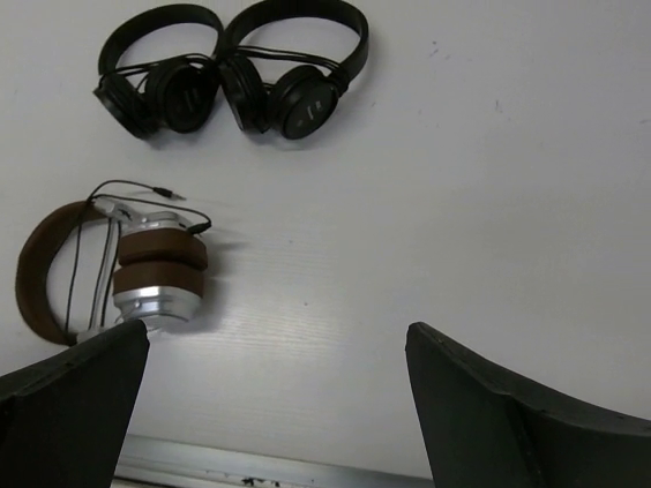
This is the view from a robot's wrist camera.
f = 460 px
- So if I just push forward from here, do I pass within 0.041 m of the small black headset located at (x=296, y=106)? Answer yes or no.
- no
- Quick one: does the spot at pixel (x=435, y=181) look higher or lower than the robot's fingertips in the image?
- higher
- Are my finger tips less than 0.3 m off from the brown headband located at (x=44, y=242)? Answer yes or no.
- no
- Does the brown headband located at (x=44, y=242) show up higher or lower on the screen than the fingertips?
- higher
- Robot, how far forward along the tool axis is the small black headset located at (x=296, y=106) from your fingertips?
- about 0.294 m
